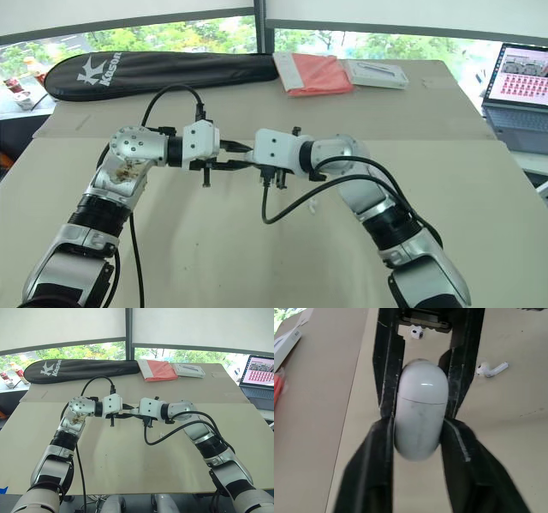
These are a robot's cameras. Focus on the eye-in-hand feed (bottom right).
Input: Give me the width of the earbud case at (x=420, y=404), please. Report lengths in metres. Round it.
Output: 0.02 metres
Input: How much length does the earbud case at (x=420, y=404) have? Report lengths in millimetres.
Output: 42 millimetres
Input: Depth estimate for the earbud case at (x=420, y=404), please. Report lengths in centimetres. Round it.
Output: 8 centimetres
